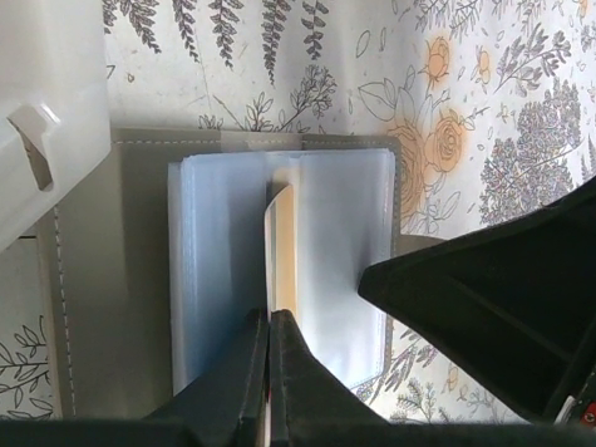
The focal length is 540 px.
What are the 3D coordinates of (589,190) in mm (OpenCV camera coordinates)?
(78, -9, 147)

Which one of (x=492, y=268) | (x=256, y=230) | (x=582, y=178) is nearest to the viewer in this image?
(x=256, y=230)

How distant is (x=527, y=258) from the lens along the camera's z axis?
6.50 inches

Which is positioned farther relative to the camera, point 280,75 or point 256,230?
point 280,75

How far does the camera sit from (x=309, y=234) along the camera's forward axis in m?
0.19

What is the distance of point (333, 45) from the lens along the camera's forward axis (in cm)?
19.9

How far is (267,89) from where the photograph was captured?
0.586ft

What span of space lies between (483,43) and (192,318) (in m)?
0.23

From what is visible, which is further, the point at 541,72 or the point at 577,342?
the point at 541,72

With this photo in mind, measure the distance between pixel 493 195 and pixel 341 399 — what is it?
0.25 meters

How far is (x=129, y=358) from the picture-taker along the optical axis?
0.495 ft

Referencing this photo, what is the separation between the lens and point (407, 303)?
19.6 cm

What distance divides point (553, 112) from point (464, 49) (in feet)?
0.41

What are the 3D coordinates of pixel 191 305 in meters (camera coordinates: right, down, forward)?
(-0.024, 0.019, 0.120)

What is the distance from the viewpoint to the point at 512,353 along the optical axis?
6.77 inches

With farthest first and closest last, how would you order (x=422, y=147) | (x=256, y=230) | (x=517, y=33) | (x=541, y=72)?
(x=541, y=72) > (x=517, y=33) > (x=422, y=147) > (x=256, y=230)

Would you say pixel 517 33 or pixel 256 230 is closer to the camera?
pixel 256 230

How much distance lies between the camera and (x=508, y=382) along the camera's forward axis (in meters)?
0.17

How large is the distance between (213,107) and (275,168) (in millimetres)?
26

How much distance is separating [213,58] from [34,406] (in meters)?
0.11

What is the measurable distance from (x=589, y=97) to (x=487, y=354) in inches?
11.86

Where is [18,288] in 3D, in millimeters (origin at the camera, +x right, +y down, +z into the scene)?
(-68, 16, 127)

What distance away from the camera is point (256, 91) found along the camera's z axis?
0.17 metres
